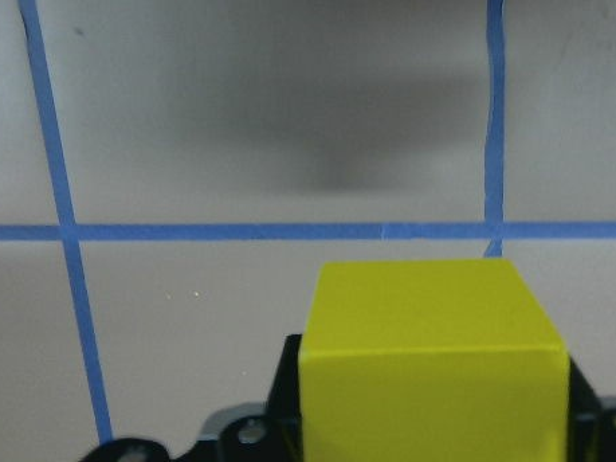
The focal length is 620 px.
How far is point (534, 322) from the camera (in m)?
0.130
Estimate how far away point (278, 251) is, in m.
0.351
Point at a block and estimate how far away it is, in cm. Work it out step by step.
Pixel: (435, 360)
Edges: (299, 360), (568, 360)
Apparent size = 568 - 299 = 269 px
Actual size ≈ 5.3 cm
Distance from the camera = focal length × actual size / apparent size = 620 × 5.3 / 269 = 12.2 cm
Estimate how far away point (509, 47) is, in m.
0.311
